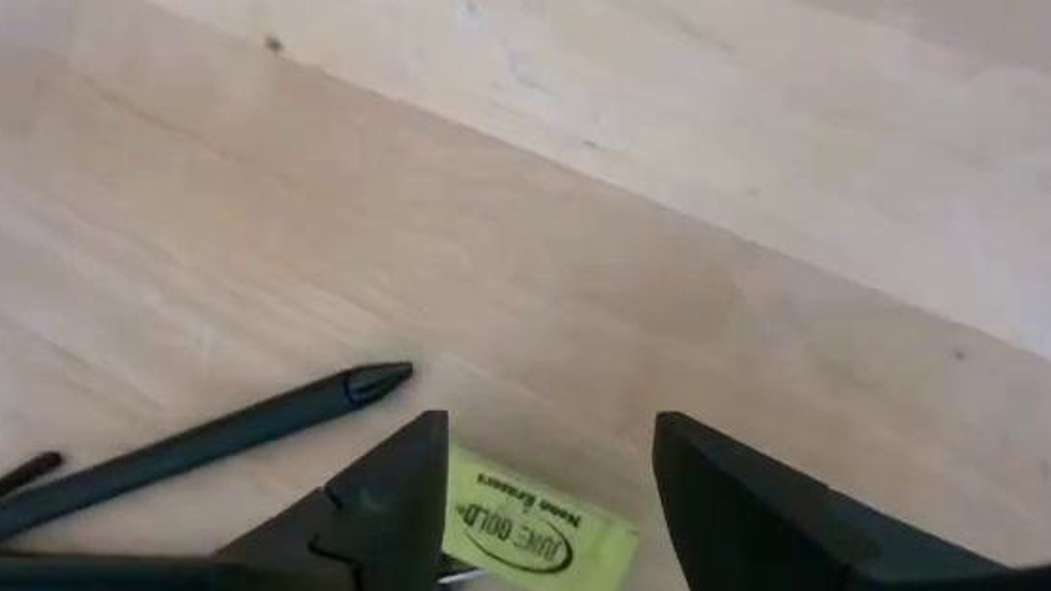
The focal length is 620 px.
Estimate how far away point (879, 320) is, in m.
0.115
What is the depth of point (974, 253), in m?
0.111
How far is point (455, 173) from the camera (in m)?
0.135
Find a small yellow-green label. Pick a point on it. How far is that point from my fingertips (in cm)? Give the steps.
Where the fingertips would meet: pixel (552, 434), depth ~ 10.9 cm
Small yellow-green label: pixel (533, 533), depth ~ 12.5 cm
Ahead = object depth - fingertip depth = 12.5 - 10.9 = 1.6 cm
Right of the fingertips ~ -0.2 cm
Down from the fingertips ~ 2.3 cm
Total distance = sqrt(ahead**2 + right**2 + down**2) = sqrt(1.6**2 + (-0.2)**2 + 2.3**2) = 2.8 cm
